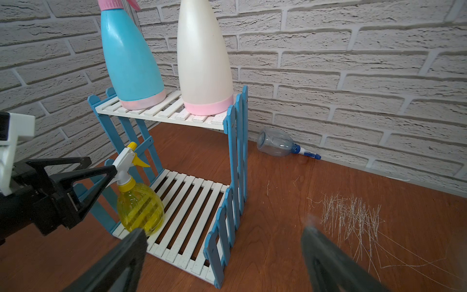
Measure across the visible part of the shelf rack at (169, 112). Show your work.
True size ≈ 32.8 cm
Opposite edges: (167, 95), (169, 263)
Size in pixels = √((169 − 167)² + (263 − 95)²) = 168 px
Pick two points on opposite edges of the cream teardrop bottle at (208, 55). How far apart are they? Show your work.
True size ≈ 7.2 cm
Opposite edges: (177, 59), (227, 53)
Size in pixels = √((227 − 177)² + (59 − 53)²) = 50 px
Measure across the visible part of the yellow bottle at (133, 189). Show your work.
True size ≈ 19.4 cm
Opposite edges: (120, 153), (149, 235)
Size in pixels = √((149 − 120)² + (235 − 153)²) = 87 px
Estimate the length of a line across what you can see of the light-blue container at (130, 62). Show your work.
True size ≈ 7.0 cm
Opposite edges: (105, 60), (147, 45)
Size in pixels = √((147 − 105)² + (60 − 45)²) = 45 px
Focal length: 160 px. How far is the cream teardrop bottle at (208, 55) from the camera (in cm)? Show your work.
Depth = focal length × true size / size in pixels = 160 × 7.2 / 50 = 23.0 cm
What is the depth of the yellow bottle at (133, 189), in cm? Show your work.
Depth = focal length × true size / size in pixels = 160 × 19.4 / 87 = 35.7 cm
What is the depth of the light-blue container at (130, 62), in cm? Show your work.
Depth = focal length × true size / size in pixels = 160 × 7.0 / 45 = 24.9 cm
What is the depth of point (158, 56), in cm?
73.9
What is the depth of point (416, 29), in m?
0.340
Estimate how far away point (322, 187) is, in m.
0.479
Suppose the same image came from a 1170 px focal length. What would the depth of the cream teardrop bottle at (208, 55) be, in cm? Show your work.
Depth = focal length × true size / size in pixels = 1170 × 7.2 / 50 = 168.5 cm
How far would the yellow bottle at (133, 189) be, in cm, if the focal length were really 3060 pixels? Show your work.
Depth = focal length × true size / size in pixels = 3060 × 19.4 / 87 = 682.3 cm
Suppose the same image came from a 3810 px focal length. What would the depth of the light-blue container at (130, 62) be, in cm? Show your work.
Depth = focal length × true size / size in pixels = 3810 × 7.0 / 45 = 592.7 cm
